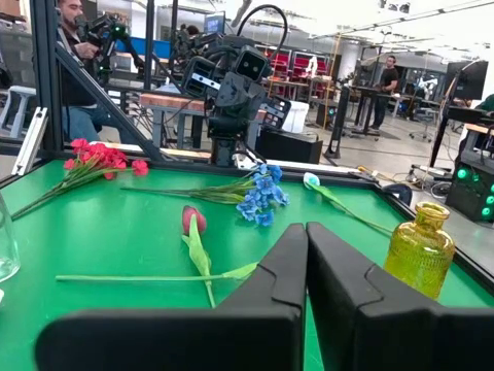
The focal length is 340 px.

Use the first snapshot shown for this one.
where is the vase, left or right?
Right
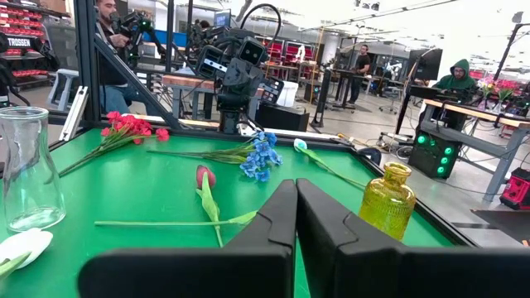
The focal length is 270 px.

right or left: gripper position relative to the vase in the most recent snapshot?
Left
